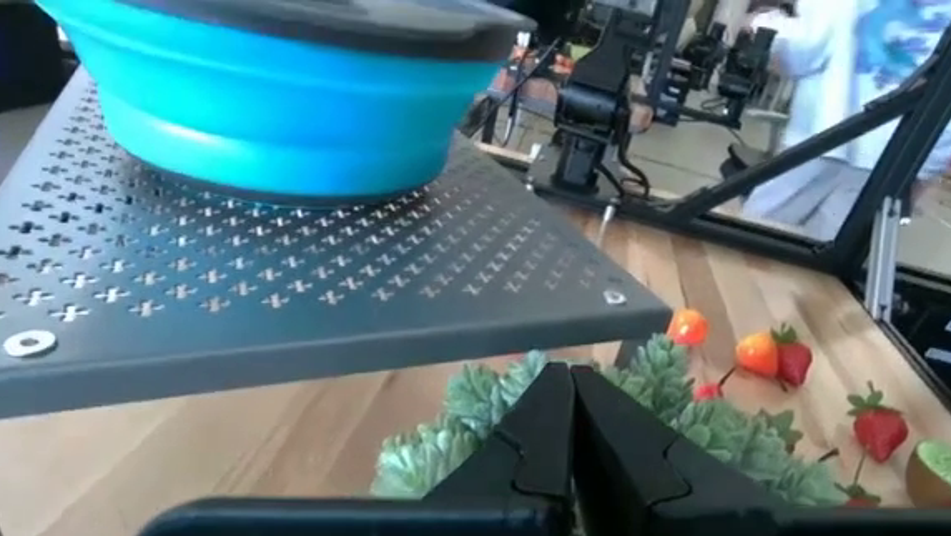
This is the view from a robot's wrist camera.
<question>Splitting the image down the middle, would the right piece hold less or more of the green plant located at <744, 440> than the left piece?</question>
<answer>more</answer>
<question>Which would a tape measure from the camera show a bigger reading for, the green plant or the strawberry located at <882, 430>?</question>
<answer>the strawberry</answer>
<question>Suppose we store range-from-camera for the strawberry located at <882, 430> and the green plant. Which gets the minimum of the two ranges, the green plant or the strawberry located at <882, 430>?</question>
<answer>the green plant</answer>
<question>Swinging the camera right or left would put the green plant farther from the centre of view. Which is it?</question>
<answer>left</answer>
